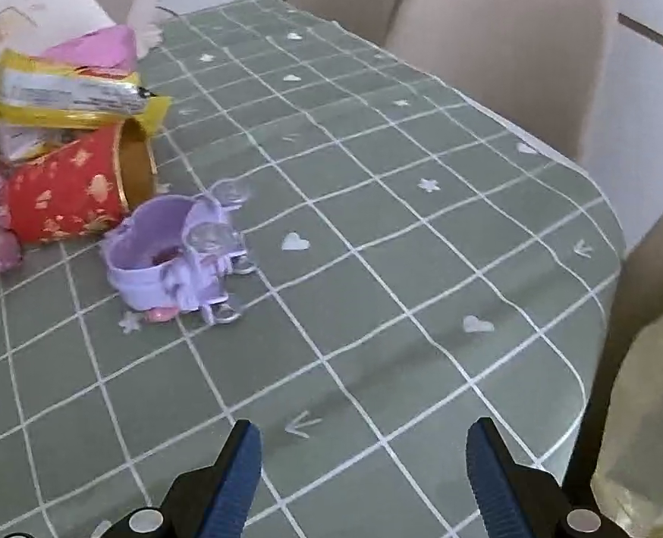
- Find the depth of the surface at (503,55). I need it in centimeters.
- 79.6 centimeters
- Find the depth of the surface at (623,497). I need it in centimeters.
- 19.0 centimeters
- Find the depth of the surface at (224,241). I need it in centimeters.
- 20.4 centimeters
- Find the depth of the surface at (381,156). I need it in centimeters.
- 32.0 centimeters
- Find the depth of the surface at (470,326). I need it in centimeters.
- 22.6 centimeters
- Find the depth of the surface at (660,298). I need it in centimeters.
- 27.1 centimeters
